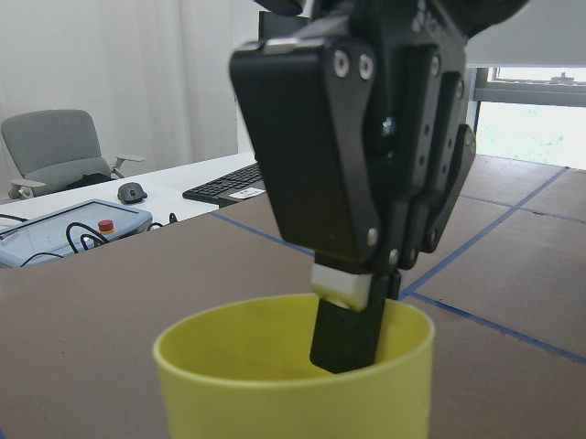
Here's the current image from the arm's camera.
Prompt: the depth at the surface at (39, 26)? Round it. Don't use digits.
Response: two hundred eight centimetres

Prompt: Camera distance of the surface at (234, 187)? Round it. Don't use digits.
Response: one hundred seventeen centimetres

Prompt: Estimate how far from the lens the surface at (320, 38) is. Round it. Don't use digits.
Response: eleven centimetres

Prompt: Tell me which of the surface at (106, 340) and the surface at (540, 295) sits nearer to the lens.
Response: the surface at (106, 340)

Prompt: Tell me the distance from the viewpoint to the surface at (10, 98). Round it. Don't use digits.
Response: two hundred five centimetres

Prompt: What's the camera depth reading for the surface at (136, 28)? Round it. Don't use digits.
Response: two hundred forty-two centimetres

